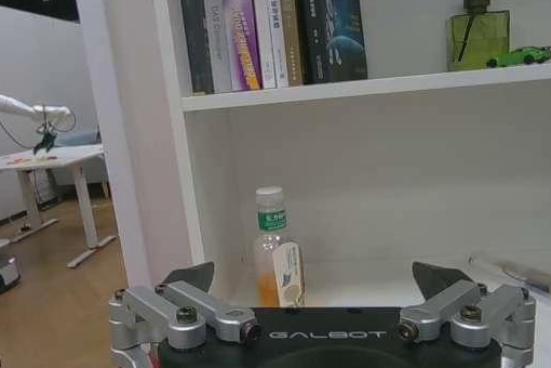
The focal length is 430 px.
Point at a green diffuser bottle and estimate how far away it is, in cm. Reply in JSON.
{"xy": [476, 34], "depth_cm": 69.4}
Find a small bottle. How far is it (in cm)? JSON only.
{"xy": [274, 247], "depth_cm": 61.1}
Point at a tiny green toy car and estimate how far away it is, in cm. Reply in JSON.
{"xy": [529, 55], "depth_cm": 55.9}
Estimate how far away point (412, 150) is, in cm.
78.2
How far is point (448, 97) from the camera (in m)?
0.73
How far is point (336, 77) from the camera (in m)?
0.61
